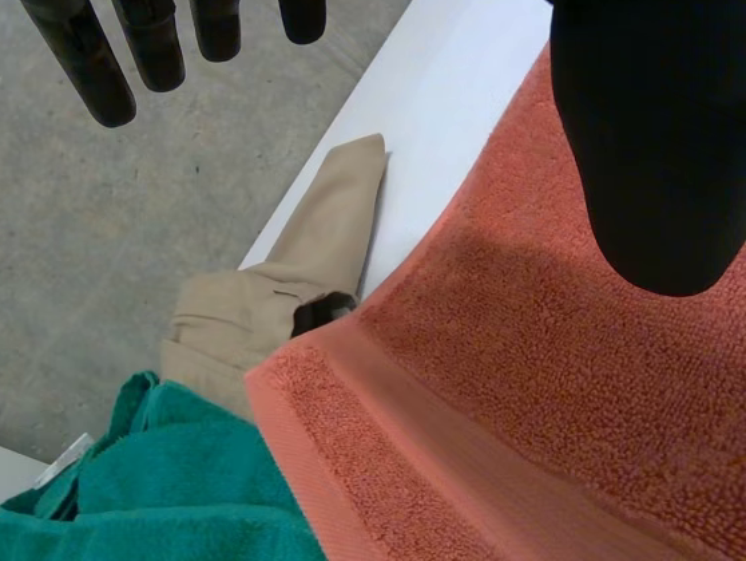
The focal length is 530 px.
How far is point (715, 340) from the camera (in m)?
0.141
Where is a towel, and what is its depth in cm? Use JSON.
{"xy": [182, 484], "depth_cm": 25.6}
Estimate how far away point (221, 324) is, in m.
0.342
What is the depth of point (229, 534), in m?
0.219
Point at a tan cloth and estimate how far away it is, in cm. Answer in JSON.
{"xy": [235, 316], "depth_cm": 33.8}
